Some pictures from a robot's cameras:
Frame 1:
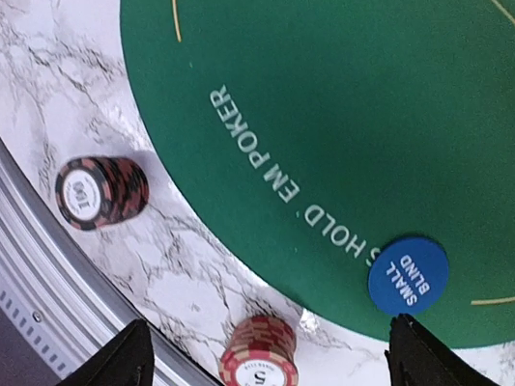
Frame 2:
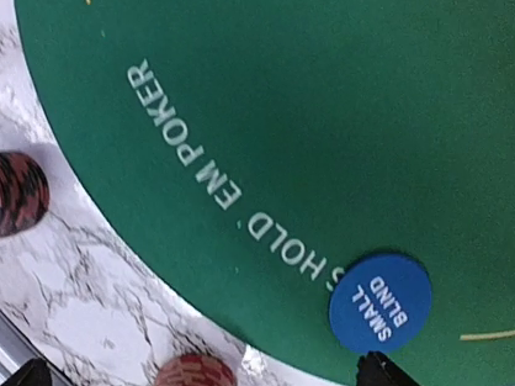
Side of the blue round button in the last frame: right.
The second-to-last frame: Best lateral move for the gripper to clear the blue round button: left.
